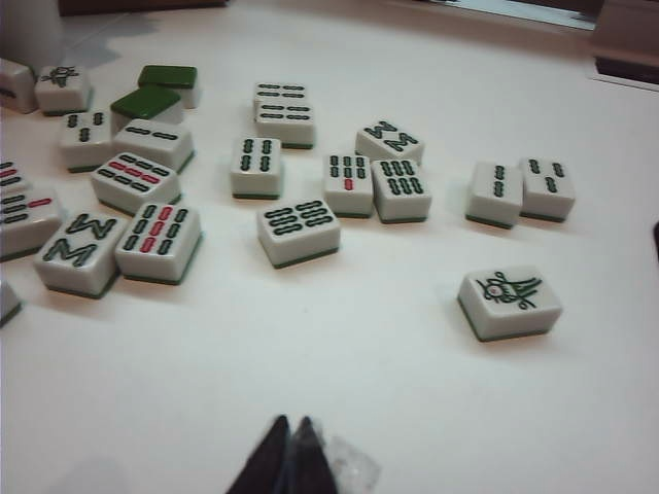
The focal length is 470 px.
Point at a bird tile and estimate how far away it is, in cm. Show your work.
Position in the image: (510, 302)
Edge pixels: (505, 269), (514, 336)
Apparent span = sqrt((514 - 505)^2 + (336 - 269)^2) = 68 px
Actual span: about 3.7 cm
Distance from the camera = focal length * actual span / apparent span = 470 * 3.7 / 68 = 25.6 cm
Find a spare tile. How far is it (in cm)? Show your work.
Position in the image: (298, 227)
Edge pixels: (260, 242), (338, 220)
Apparent span = sqrt((338 - 260)^2 + (242 - 220)^2) = 81 px
Actual span: about 4.8 cm
Distance from the camera = focal length * actual span / apparent span = 470 * 4.8 / 81 = 27.9 cm
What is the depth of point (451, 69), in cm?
50.1
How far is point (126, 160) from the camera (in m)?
0.313
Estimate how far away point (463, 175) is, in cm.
36.4
